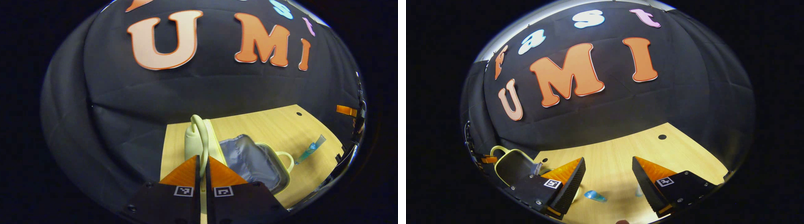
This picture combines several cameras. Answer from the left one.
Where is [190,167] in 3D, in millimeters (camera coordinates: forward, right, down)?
(107, -10, 70)

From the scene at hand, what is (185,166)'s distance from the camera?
0.109 metres

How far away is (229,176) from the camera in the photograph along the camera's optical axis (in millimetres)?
86

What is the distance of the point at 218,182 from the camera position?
78mm

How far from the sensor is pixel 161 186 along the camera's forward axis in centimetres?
6.6

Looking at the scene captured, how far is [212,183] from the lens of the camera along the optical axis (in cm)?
7.8

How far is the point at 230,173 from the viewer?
0.092 metres

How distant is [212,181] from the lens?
0.081 m

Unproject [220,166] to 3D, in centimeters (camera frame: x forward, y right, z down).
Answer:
(10.8, 2.3, 7.0)

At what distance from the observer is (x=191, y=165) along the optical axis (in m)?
0.112

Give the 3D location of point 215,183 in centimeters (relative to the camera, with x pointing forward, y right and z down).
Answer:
(7.8, 1.4, 7.3)

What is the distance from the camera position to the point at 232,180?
79 mm
